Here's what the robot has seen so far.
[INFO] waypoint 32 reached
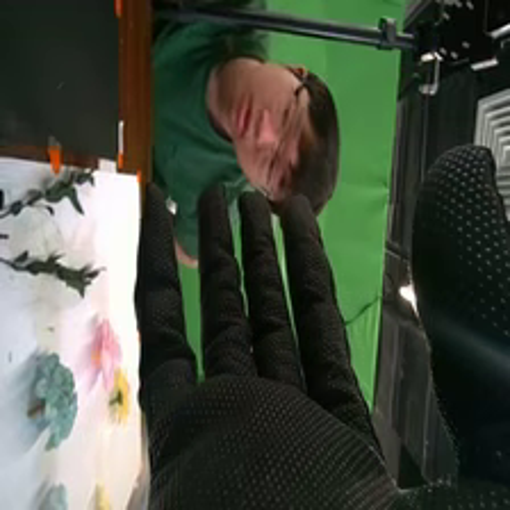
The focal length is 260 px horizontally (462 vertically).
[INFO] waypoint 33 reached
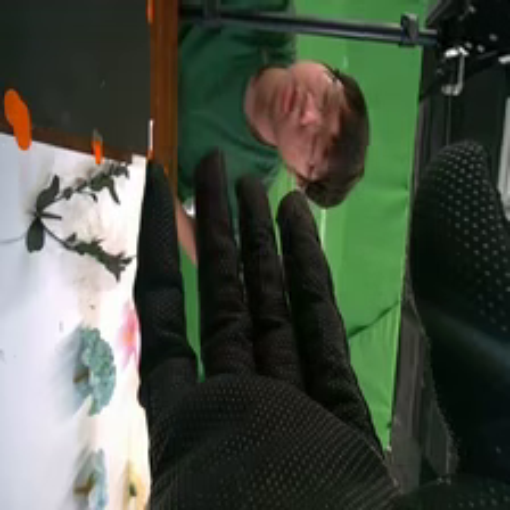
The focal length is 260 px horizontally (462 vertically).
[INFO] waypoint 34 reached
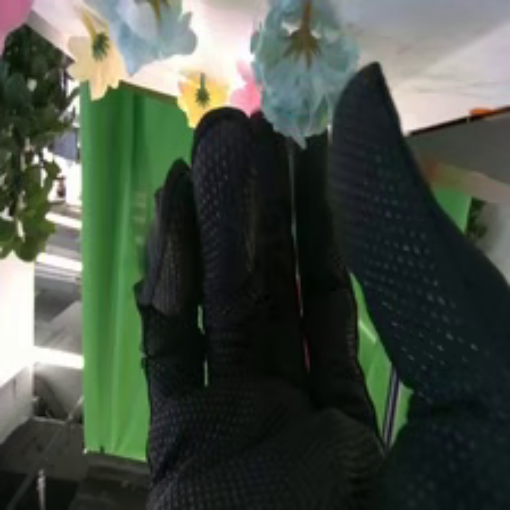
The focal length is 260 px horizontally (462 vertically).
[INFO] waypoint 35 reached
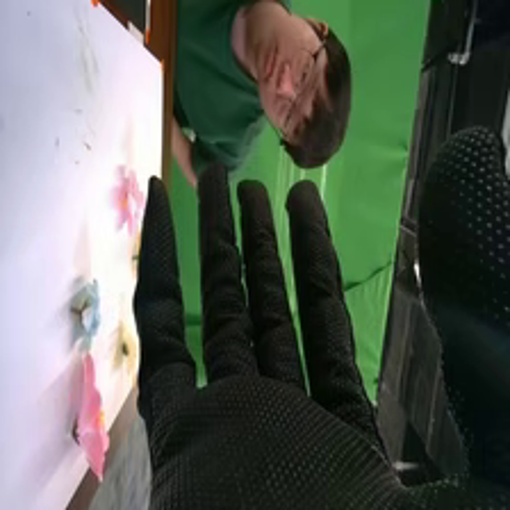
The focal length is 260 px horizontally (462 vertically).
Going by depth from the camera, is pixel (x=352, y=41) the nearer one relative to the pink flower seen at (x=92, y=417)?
no
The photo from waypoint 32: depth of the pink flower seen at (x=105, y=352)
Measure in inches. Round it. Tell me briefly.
It's about 12 inches away.
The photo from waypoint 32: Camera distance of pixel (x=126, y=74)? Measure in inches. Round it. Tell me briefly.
That's 14 inches.
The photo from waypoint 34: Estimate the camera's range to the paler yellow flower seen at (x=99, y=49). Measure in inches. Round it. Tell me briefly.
Estimated at 7 inches.
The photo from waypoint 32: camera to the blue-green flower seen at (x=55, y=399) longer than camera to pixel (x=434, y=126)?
no
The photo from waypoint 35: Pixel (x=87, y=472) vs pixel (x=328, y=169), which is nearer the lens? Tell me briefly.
I'd say pixel (x=87, y=472).
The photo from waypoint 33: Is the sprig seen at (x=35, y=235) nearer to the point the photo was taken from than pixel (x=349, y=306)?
yes
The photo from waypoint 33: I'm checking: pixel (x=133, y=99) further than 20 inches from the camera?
no
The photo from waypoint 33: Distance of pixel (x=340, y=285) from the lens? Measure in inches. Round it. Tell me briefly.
That's 53 inches.
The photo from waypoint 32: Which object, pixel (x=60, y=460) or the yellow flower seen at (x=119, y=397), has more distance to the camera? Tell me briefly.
The yellow flower seen at (x=119, y=397) is further away.
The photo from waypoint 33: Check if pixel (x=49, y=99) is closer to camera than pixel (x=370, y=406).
yes
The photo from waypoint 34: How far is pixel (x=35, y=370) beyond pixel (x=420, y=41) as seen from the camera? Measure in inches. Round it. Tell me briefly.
114 inches behind.
